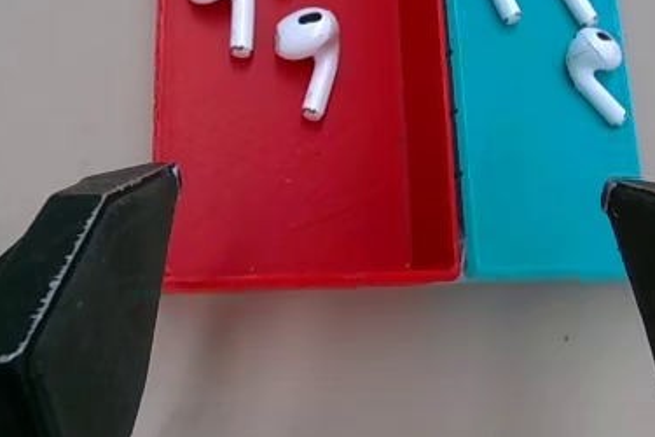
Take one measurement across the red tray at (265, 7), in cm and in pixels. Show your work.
Physical size ~ 7.9 cm
Opposite edges: (159, 12), (441, 0)
Size in pixels = sqrt((441 - 159)**2 + (12 - 0)**2) = 282 px
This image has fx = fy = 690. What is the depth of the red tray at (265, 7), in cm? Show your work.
Distance from the camera = focal length * physical size / size in pixels = 690 * 7.9 / 282 = 19.3 cm
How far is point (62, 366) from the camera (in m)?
0.06
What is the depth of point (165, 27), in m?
0.19
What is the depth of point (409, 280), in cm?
16.1
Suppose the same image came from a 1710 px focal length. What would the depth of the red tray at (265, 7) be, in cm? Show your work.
Distance from the camera = focal length * physical size / size in pixels = 1710 * 7.9 / 282 = 47.9 cm
